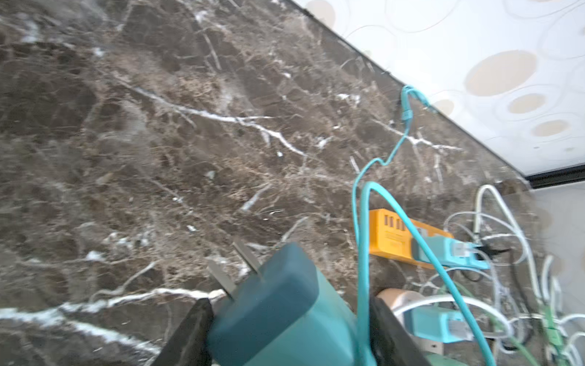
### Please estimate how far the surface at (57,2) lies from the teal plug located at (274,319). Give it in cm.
29.6 centimeters

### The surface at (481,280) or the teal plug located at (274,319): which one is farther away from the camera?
the surface at (481,280)

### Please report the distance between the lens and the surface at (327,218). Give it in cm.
29.8 centimeters

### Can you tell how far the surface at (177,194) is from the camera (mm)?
218 millimeters

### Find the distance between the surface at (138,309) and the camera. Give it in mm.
187 millimeters

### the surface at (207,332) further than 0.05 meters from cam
yes

